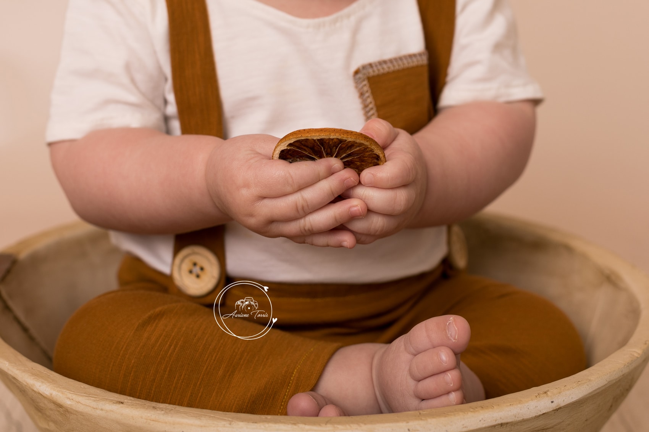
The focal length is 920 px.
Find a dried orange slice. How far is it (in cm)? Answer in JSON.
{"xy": [331, 147], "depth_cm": 46.9}
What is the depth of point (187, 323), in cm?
55.6
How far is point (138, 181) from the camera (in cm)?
60.2
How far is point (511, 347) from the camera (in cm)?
59.3
